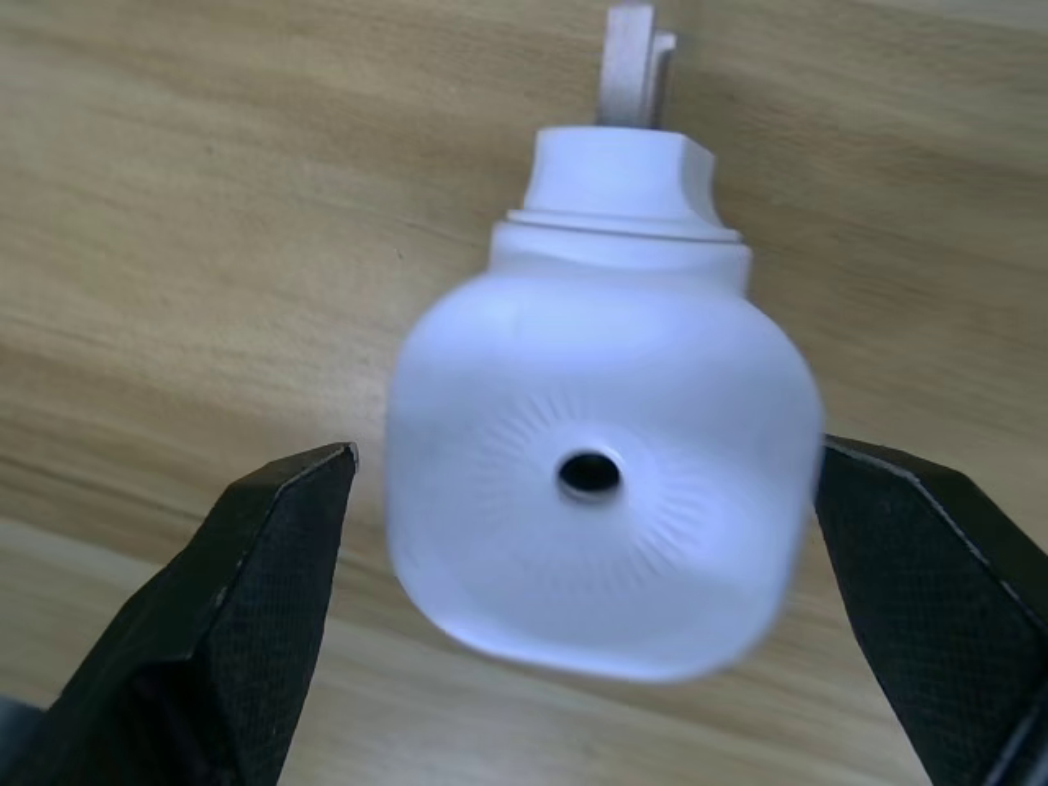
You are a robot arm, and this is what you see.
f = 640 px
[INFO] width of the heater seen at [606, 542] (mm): 48
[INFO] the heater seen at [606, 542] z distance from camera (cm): 8.2
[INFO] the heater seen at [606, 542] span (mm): 74
